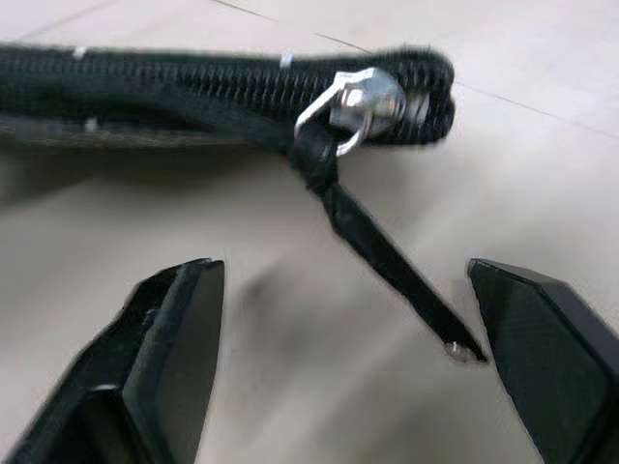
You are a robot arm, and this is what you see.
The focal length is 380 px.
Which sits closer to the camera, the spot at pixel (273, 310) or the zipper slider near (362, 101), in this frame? the zipper slider near (362, 101)
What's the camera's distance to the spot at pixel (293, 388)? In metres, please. 0.107 metres
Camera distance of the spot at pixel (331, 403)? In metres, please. 0.103 metres
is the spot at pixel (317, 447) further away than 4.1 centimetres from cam yes
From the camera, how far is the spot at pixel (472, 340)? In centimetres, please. 9.0 centimetres
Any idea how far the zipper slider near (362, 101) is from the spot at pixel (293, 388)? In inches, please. 3.1 inches
